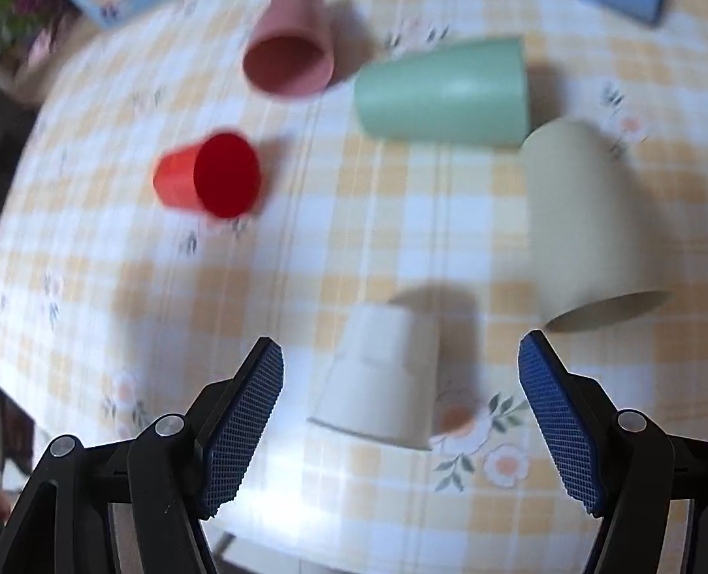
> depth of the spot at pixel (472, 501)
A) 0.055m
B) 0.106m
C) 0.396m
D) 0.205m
D
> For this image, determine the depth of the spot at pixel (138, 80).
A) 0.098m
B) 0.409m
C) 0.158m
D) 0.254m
B
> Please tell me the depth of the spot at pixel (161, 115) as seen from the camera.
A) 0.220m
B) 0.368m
B
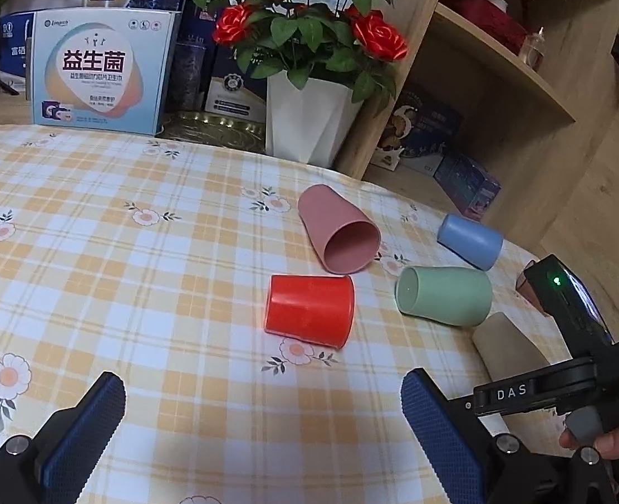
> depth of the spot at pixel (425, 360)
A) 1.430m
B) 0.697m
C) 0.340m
C
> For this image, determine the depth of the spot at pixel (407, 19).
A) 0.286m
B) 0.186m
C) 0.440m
C
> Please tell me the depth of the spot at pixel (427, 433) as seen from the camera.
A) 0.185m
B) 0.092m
B
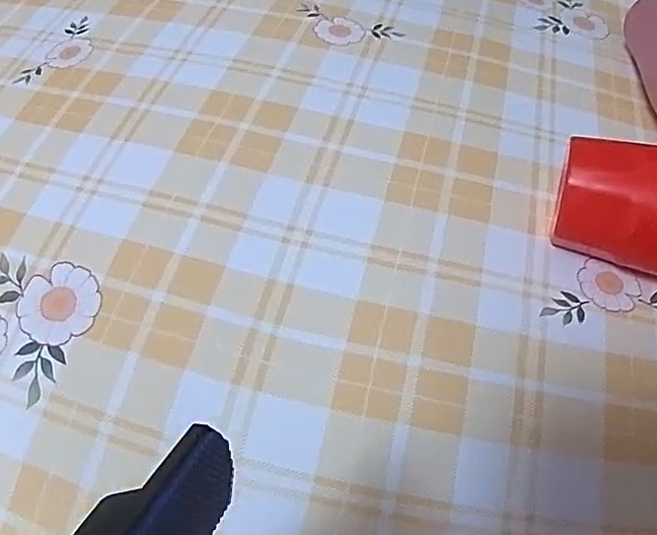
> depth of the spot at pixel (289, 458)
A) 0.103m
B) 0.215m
B
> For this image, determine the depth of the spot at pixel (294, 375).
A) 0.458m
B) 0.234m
B
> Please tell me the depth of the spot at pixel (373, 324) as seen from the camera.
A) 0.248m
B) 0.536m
A
